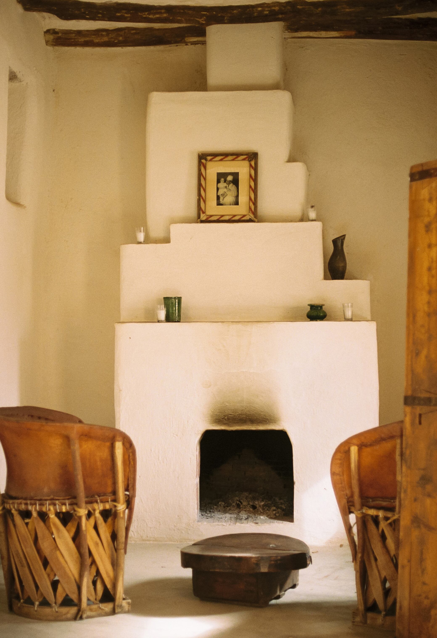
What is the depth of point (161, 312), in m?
4.020
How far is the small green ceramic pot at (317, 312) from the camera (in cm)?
395.9
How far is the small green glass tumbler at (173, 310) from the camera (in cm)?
403.9
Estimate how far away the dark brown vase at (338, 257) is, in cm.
421.1
